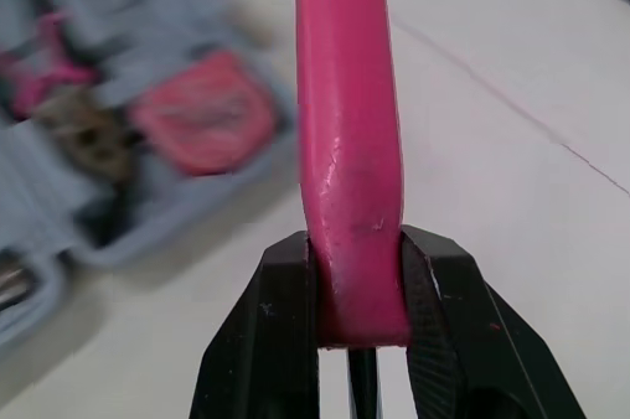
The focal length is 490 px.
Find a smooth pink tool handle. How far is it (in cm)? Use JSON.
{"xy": [351, 159], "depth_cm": 9.4}
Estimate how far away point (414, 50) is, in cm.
28.4
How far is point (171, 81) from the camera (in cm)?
23.1
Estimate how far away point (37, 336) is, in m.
0.197
